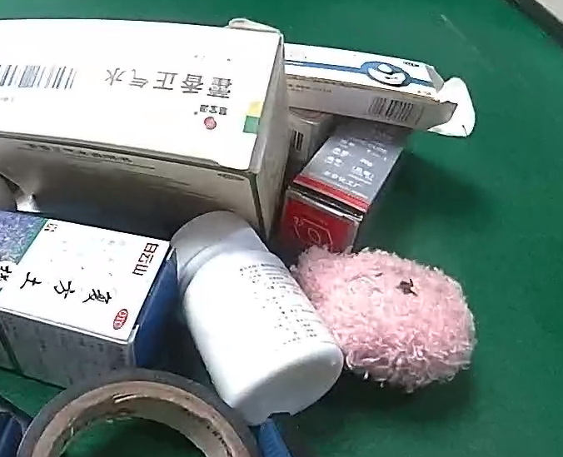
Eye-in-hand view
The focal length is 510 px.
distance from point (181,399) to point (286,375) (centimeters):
2.8
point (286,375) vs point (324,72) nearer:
point (286,375)
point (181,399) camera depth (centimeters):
11.4
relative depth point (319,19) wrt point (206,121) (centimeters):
24.5
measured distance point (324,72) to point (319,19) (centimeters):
21.6
